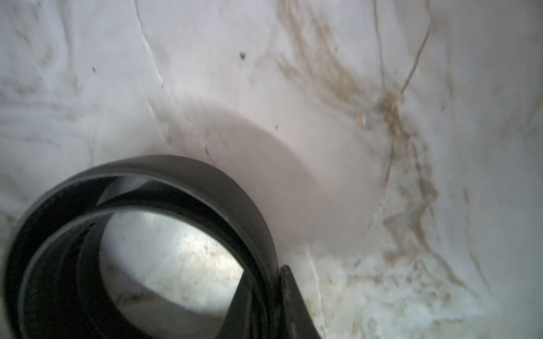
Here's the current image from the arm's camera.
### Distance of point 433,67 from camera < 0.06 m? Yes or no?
no

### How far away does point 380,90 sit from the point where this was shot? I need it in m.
0.091

